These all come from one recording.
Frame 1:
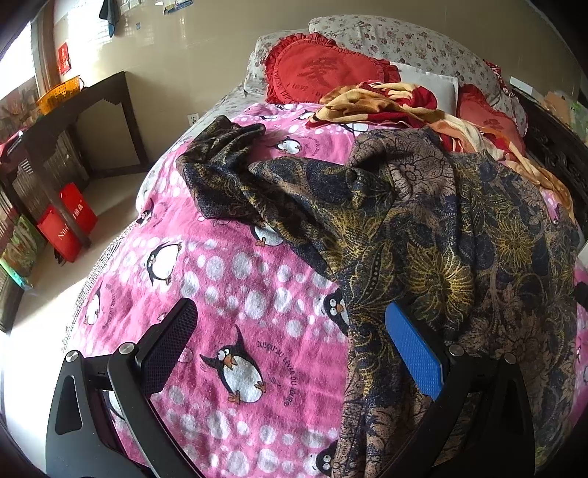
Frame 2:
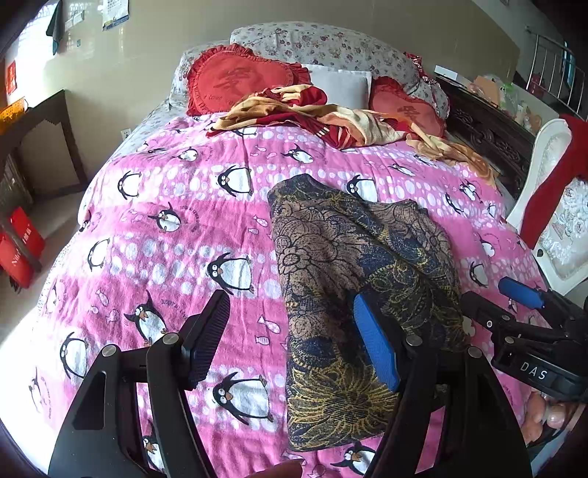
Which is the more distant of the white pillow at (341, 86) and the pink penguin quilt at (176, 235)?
the white pillow
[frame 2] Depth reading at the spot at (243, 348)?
~20 cm
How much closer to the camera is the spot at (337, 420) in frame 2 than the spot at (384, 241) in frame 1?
5 cm
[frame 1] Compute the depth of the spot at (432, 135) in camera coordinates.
~25 cm
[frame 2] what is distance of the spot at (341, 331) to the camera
~18 cm
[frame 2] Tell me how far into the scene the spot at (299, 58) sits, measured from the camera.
~71 cm
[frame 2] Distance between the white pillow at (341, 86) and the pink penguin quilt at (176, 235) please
~82 cm
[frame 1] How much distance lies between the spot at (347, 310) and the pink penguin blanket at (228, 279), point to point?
~10 cm
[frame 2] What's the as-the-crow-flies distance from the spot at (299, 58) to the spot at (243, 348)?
~99 cm
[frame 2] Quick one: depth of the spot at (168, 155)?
~34 cm
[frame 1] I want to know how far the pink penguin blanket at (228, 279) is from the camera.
~19 cm
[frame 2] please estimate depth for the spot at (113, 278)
~21 cm
